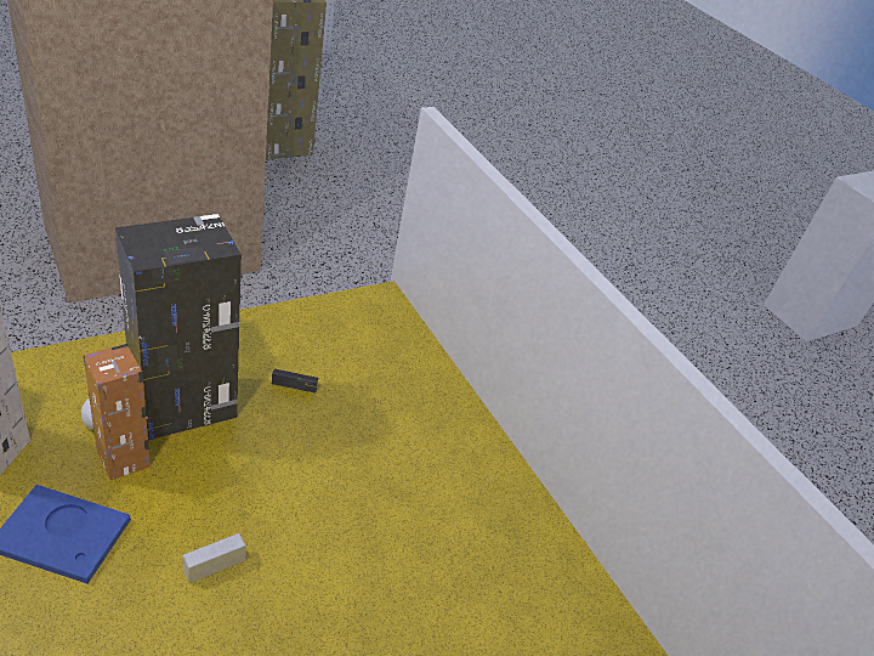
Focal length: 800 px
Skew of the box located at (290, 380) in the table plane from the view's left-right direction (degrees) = 6
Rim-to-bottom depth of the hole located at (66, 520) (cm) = 0.4
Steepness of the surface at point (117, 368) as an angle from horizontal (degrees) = 0
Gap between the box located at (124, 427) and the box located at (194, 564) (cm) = 14.2
